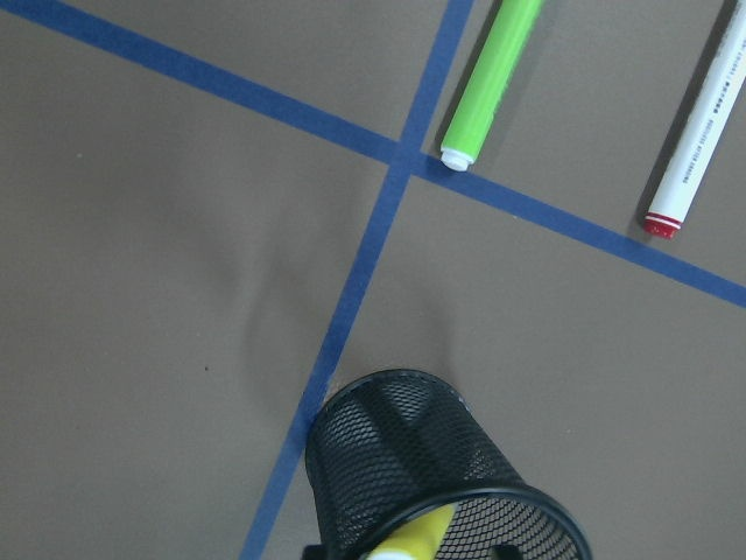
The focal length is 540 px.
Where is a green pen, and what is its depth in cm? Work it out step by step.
Pixel: (464, 137)
Opposite edges: (472, 73), (507, 88)
Apparent size = sqrt((507 - 472)^2 + (88 - 73)^2) = 38 px
Physical size ≈ 1.5 cm
Distance from the camera = focal length * physical size / apparent size = 540 * 1.5 / 38 = 21.3 cm
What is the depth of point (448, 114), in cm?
22.8
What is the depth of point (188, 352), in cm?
22.9
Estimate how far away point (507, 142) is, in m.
0.24
